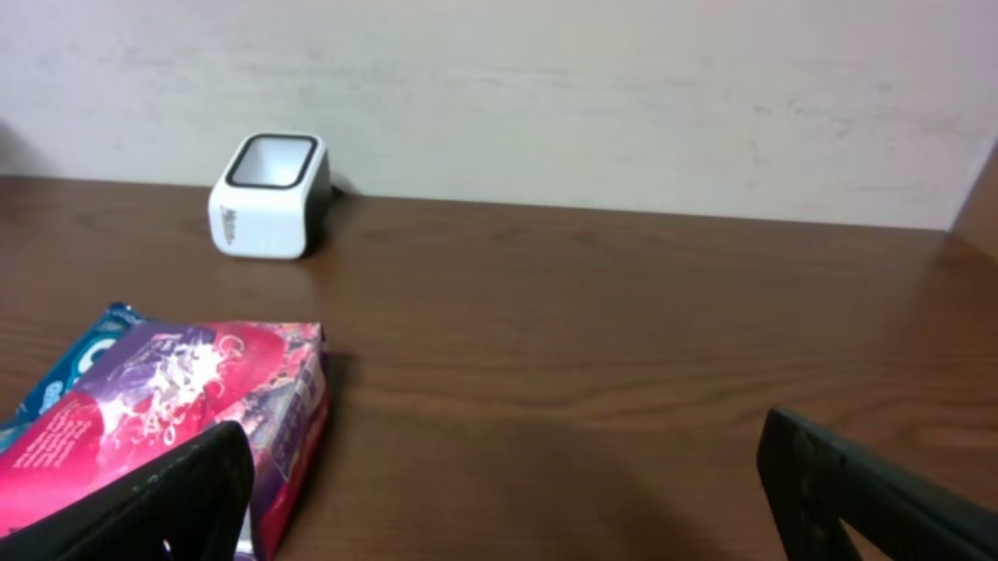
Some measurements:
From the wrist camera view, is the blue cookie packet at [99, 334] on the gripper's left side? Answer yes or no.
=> Yes.
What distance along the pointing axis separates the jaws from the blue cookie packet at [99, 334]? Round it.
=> 20cm.
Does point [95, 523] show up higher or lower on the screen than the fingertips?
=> Lower.
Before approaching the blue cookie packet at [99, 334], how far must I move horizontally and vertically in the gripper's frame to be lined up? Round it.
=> Left: 26cm and down: 10cm.
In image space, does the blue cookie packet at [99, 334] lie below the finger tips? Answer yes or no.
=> No.
